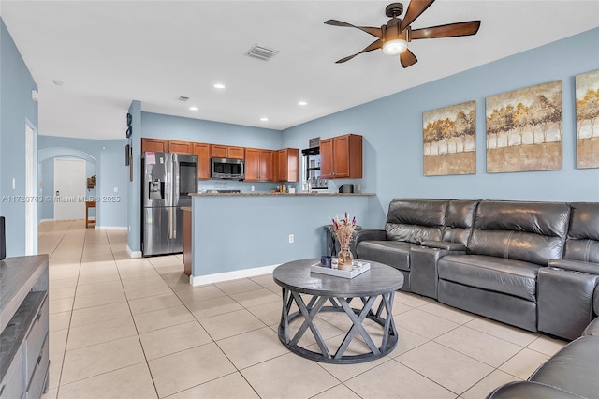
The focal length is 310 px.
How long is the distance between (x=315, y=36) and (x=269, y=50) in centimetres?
56

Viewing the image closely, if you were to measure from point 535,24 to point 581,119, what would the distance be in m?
1.01

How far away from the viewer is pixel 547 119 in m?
3.27

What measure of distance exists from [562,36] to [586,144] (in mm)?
1127

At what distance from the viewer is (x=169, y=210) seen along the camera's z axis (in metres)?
5.67

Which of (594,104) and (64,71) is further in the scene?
(64,71)

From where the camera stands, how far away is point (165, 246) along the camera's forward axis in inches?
222

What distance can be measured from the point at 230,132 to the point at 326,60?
3.85m

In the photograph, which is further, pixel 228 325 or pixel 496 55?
pixel 496 55

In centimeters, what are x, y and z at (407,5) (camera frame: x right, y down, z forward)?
(90, -162, 260)

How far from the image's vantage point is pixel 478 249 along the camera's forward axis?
335cm

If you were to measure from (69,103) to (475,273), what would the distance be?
676 centimetres

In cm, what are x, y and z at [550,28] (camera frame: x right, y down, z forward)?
(240, -163, 298)

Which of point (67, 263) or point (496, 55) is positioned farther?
point (67, 263)

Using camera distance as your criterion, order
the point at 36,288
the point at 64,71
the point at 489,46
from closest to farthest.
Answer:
1. the point at 36,288
2. the point at 489,46
3. the point at 64,71

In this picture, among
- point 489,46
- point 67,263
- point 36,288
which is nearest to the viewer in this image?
point 36,288

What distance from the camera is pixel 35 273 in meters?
1.48

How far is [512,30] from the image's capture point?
3004mm

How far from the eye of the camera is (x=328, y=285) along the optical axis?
2146mm

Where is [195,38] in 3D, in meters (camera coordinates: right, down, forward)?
(-1.05, -1.61, 3.13)

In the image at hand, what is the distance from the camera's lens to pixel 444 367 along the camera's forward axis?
2.04m

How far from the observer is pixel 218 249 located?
3951 mm

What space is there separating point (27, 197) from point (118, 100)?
7.09 ft
